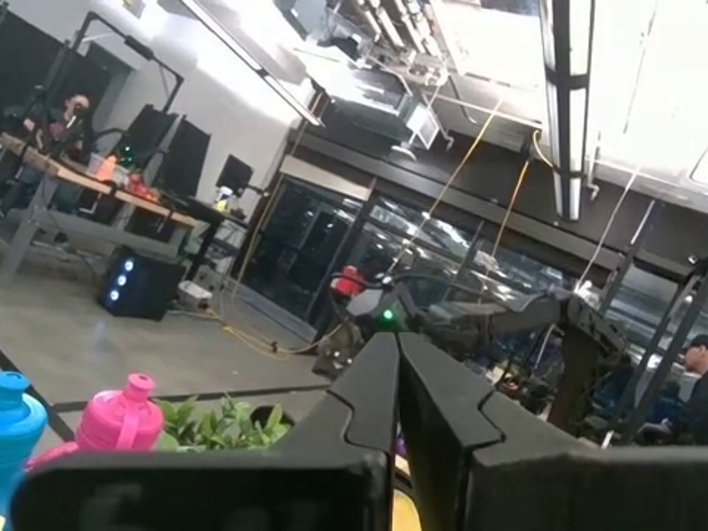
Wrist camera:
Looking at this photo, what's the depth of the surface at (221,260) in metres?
5.20 metres
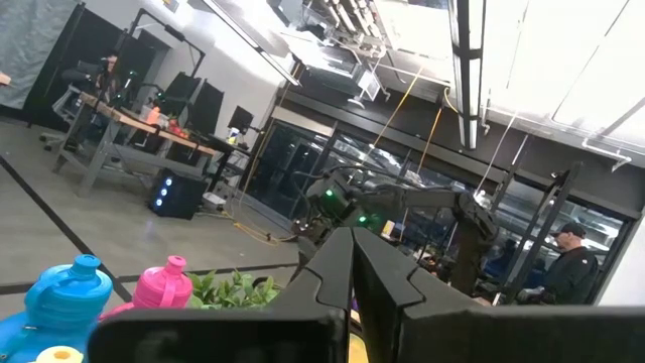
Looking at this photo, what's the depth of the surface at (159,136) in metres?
3.25 metres
